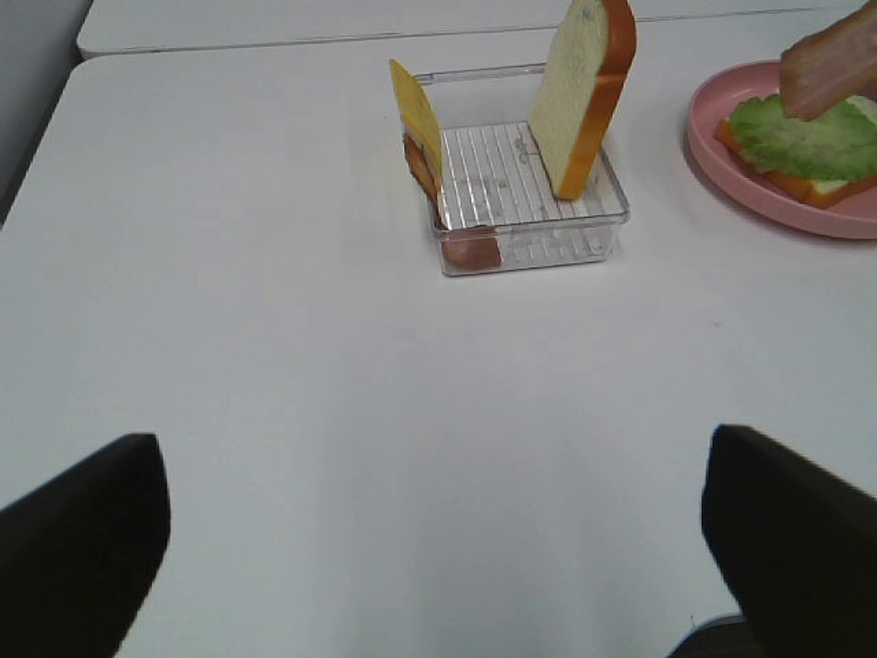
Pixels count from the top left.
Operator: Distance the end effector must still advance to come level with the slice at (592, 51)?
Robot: Around 15.4 inches.
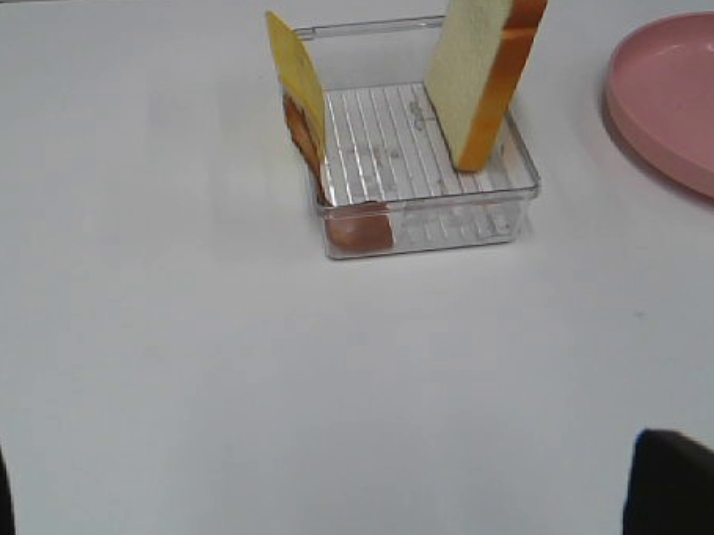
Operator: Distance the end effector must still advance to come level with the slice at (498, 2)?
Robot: Around 15.4 inches.
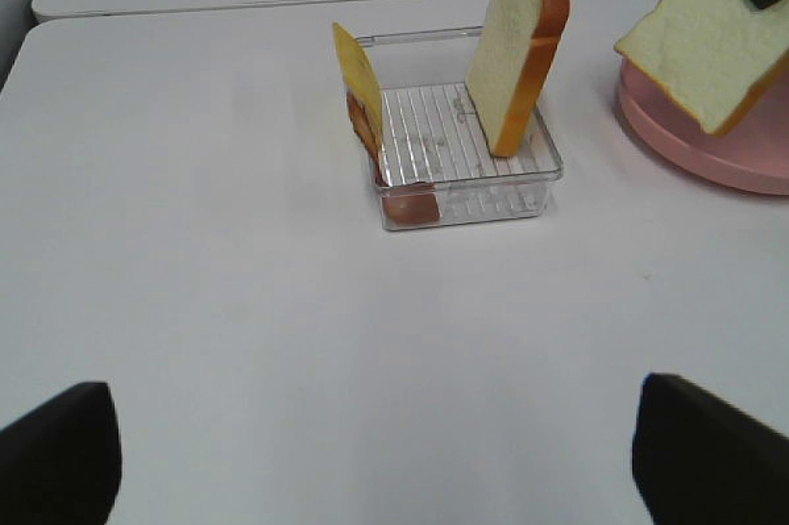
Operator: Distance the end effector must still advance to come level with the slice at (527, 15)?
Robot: Around 15.4 inches.
